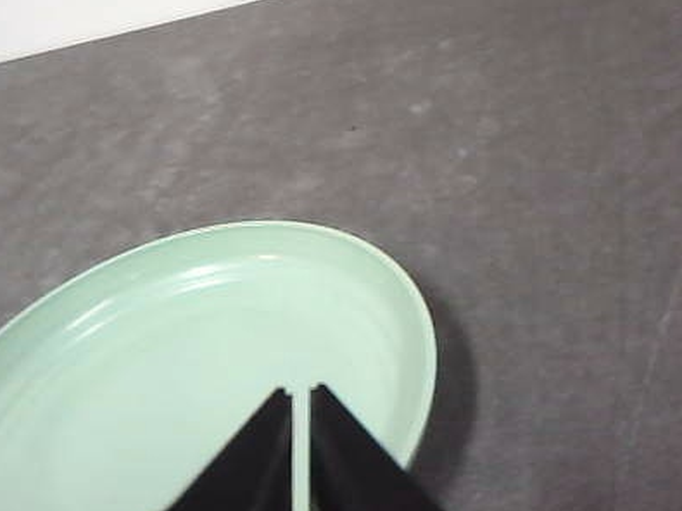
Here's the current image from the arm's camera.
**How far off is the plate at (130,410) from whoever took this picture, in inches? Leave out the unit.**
12.2

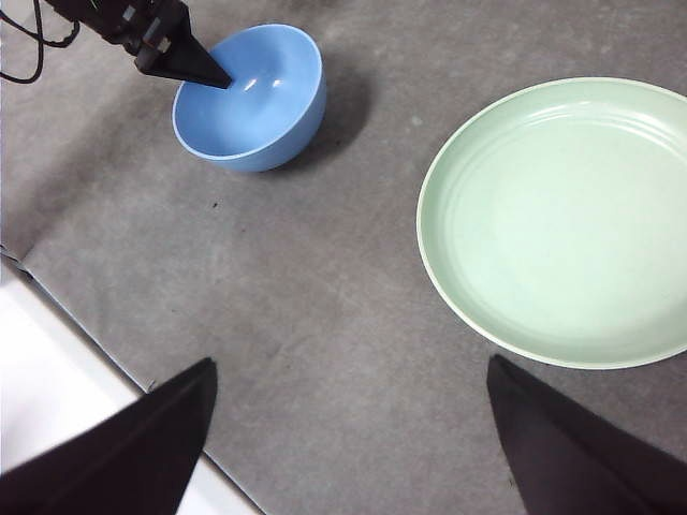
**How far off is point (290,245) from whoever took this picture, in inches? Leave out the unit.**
15.3

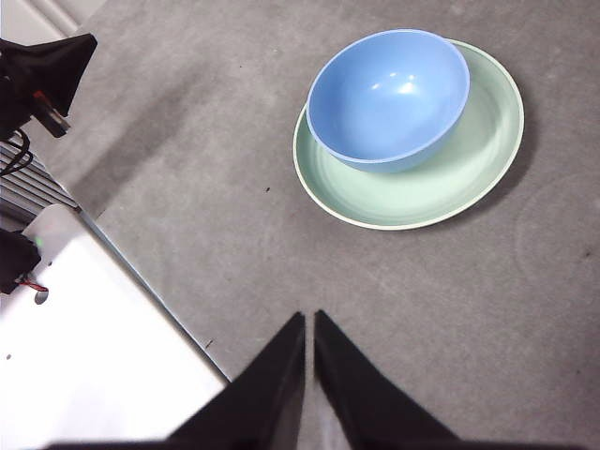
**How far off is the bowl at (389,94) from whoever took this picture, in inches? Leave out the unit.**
16.0

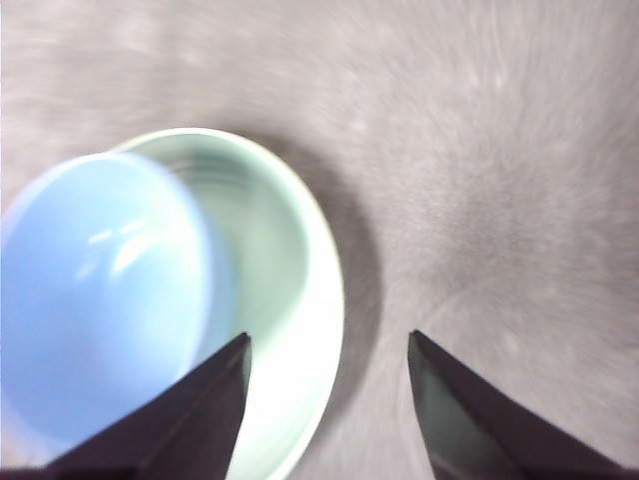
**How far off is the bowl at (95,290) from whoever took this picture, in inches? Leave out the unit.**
10.0

